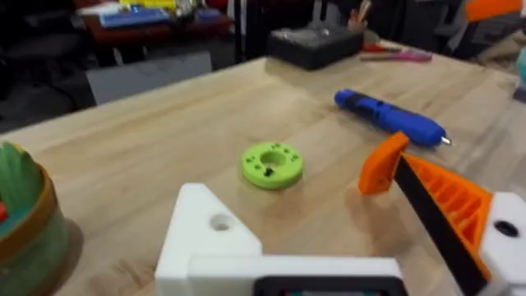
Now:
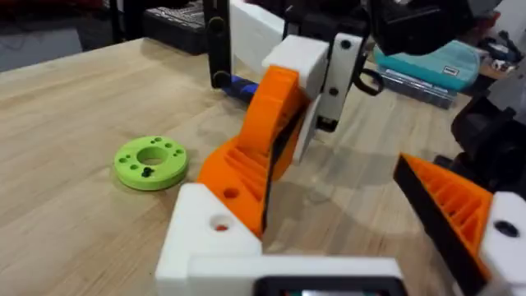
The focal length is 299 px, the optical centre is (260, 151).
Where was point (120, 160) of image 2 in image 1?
[246, 160]
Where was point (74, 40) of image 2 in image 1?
[207, 61]
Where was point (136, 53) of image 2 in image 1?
[260, 71]
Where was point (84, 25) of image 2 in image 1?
[214, 47]
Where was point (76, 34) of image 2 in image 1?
[208, 56]
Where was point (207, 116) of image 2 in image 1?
[321, 127]
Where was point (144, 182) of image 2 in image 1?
[265, 181]
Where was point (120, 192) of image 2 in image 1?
[245, 187]
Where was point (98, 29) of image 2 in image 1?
[223, 51]
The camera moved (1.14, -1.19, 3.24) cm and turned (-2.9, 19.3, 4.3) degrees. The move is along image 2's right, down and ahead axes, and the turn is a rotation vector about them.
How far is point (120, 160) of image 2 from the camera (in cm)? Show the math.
Same point in image 1: (246, 160)
Lens distortion: small
With the camera's turn undone = (246, 160) rotated by (2.9, -19.3, -4.3) degrees = (140, 150)
Disparity in x = 140 - 120 = 20 px
Pixels from centre = 140 - 260 = -120 px
Depth = (focal length * move right - pixels from centre * move ahead) / disparity = (299 * 1.14 - (-120) * 3.24) / 20 = (340.86 - (-388.8)) / 20 = 729.66 / 20 = 36.5 cm
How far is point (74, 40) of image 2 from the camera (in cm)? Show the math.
Same point in image 1: (207, 61)
Lens distortion: small
With the camera's turn undone = (207, 61) rotated by (2.9, -19.3, -4.3) degrees = (81, 40)
Disparity in x = 81 - 74 = 7 px, too small to triangulate
Depth ~ 136.5 cm
